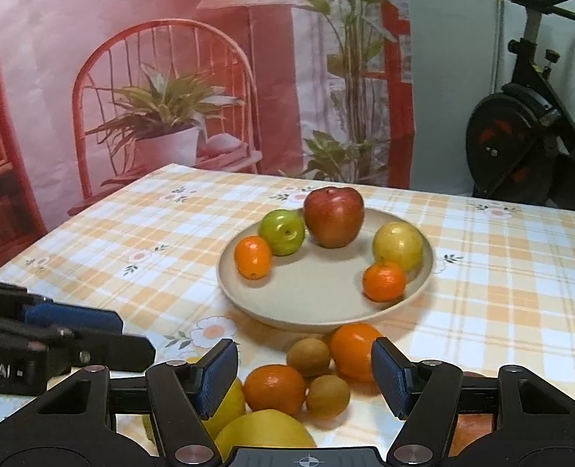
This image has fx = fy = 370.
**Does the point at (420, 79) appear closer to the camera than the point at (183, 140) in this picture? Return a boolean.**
False

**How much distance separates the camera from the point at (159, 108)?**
72.3 cm

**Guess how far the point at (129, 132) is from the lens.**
71.4 cm

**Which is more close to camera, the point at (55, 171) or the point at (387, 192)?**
The point at (387, 192)

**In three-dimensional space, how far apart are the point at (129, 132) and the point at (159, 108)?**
8.0 cm

